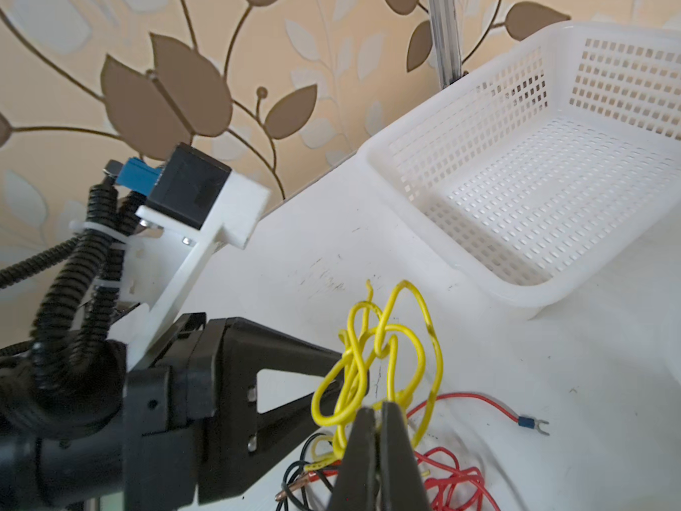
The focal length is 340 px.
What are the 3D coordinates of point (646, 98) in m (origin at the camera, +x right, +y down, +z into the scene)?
(0.357, -0.171, 0.345)

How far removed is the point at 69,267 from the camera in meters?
0.139

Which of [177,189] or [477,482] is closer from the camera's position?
[177,189]

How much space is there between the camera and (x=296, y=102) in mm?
557

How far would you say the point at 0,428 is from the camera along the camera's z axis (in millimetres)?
140

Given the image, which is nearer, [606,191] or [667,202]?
[667,202]

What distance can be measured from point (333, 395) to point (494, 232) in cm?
27.1

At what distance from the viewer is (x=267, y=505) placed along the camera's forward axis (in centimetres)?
30.4

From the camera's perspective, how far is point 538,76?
41.6 centimetres

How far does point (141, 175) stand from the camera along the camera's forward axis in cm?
15.8

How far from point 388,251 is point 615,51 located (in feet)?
1.159

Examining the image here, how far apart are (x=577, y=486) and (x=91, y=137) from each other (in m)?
0.609

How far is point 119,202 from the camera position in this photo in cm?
16.4

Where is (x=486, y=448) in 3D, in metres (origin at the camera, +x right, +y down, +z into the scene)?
(0.116, 0.140, 0.262)

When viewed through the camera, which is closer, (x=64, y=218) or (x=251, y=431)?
(x=251, y=431)

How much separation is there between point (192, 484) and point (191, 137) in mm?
480

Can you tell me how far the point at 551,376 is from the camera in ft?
0.889
